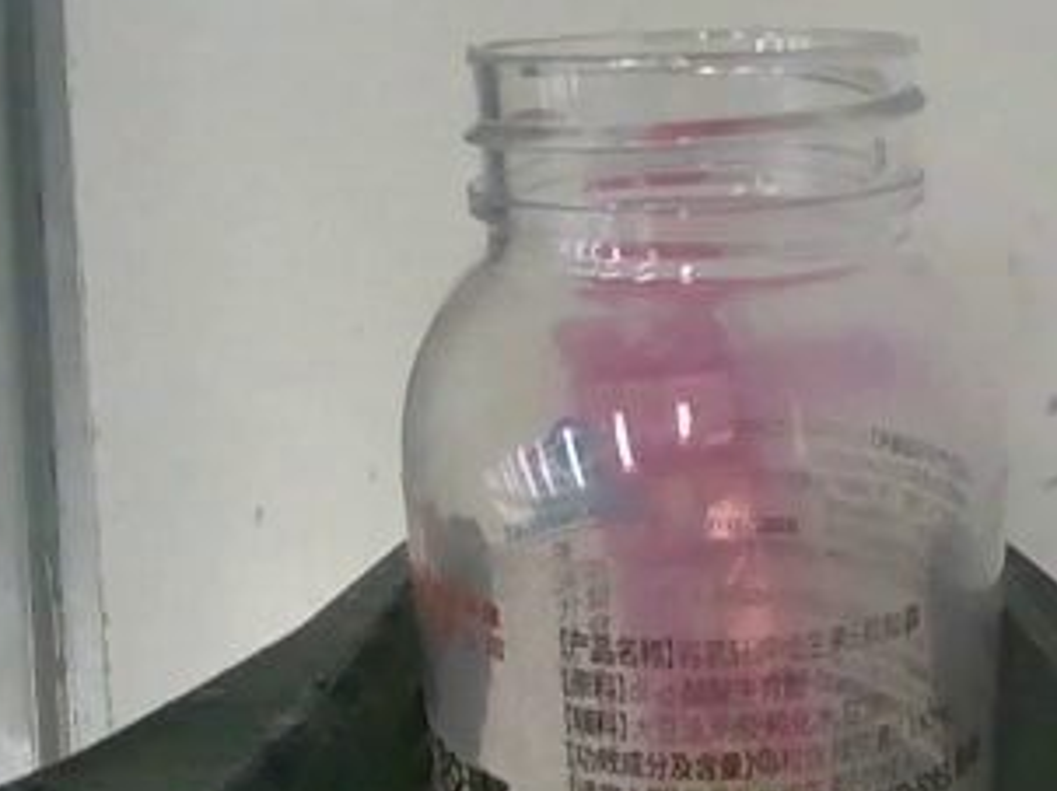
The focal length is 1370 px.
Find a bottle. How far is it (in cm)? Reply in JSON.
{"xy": [701, 449], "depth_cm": 9.6}
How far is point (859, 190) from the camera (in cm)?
9.8
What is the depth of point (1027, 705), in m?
0.111
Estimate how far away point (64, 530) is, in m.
0.331
